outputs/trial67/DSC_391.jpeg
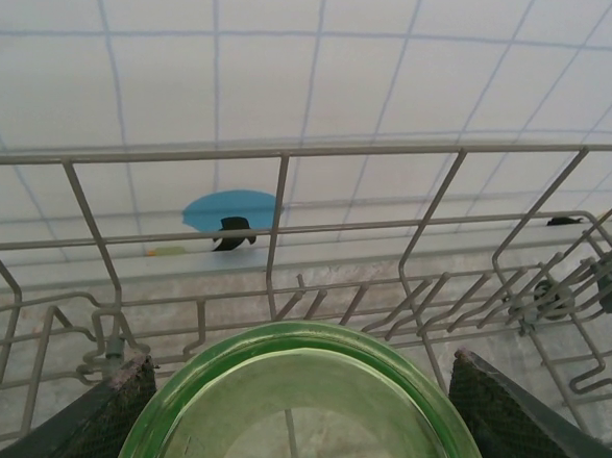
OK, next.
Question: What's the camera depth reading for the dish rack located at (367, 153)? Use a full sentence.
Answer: Judging by eye, the dish rack located at (367, 153) is 32.2cm from the camera.

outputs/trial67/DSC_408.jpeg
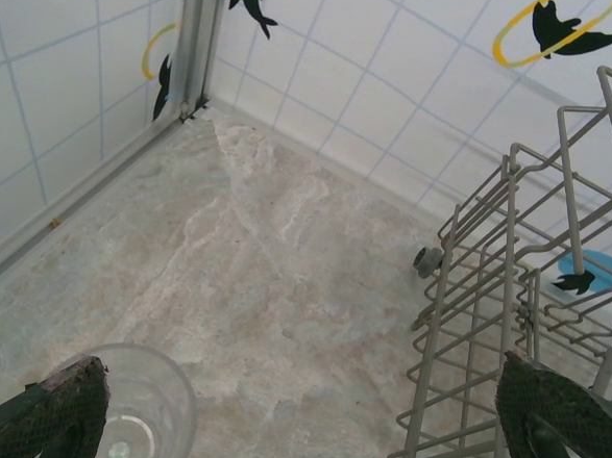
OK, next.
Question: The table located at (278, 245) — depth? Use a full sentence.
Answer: Seen from the camera, the table located at (278, 245) lies at a depth of 41.9cm.

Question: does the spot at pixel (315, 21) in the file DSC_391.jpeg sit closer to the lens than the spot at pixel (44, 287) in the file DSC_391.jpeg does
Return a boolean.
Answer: true

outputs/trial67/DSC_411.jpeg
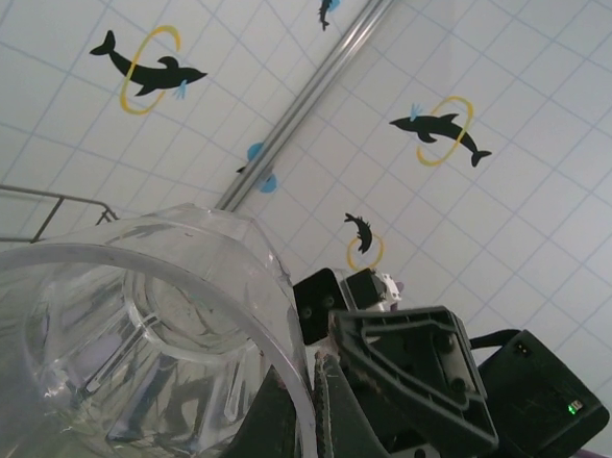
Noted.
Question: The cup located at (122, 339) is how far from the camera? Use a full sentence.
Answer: In camera coordinates, the cup located at (122, 339) has a depth of 14.0cm.

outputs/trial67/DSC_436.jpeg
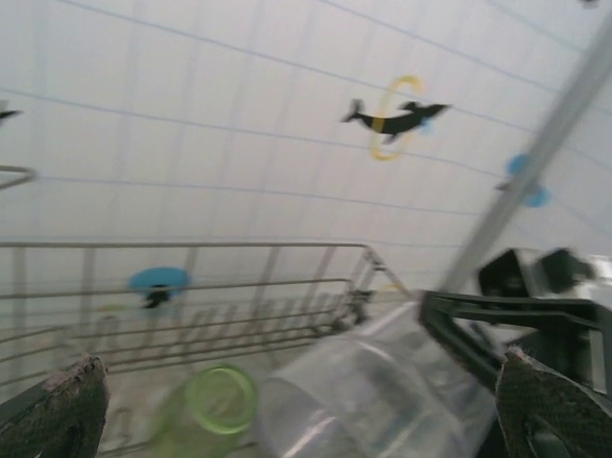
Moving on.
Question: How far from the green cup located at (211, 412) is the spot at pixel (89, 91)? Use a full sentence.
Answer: Taking depth into account, the spot at pixel (89, 91) and the green cup located at (211, 412) are 33.6cm apart.

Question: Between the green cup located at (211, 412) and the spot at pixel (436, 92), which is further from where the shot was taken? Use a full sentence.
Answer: Between the green cup located at (211, 412) and the spot at pixel (436, 92), the one that lies farther from the camera is the spot at pixel (436, 92).

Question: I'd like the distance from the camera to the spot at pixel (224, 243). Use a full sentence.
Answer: The spot at pixel (224, 243) sits 60.1cm from the camera.

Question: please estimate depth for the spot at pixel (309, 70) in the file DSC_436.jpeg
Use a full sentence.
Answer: Judging by eye, the spot at pixel (309, 70) in the file DSC_436.jpeg is 50.2cm from the camera.

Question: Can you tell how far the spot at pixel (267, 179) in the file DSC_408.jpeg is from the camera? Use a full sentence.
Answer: The spot at pixel (267, 179) in the file DSC_408.jpeg lies at roughly 47.1cm from the camera.

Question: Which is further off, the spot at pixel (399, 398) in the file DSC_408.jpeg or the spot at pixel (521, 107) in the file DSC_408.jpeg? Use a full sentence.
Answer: From the camera's viewpoint, the farther of the spot at pixel (399, 398) in the file DSC_408.jpeg and the spot at pixel (521, 107) in the file DSC_408.jpeg is the spot at pixel (521, 107) in the file DSC_408.jpeg.

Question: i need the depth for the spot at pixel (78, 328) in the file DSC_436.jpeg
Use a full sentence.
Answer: Along the camera's viewing axis, the spot at pixel (78, 328) in the file DSC_436.jpeg is 51.0cm out.

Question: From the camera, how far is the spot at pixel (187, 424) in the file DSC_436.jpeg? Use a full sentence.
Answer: The estimated depth of the spot at pixel (187, 424) in the file DSC_436.jpeg from the camera is 34.2cm.

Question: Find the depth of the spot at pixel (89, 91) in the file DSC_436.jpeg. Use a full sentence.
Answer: From where the picture was taken, the spot at pixel (89, 91) in the file DSC_436.jpeg is about 41.1cm away.

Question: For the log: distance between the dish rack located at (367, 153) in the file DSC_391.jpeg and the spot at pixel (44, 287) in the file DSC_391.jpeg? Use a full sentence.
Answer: The distance separating the dish rack located at (367, 153) in the file DSC_391.jpeg and the spot at pixel (44, 287) in the file DSC_391.jpeg is roughly 28.5cm.

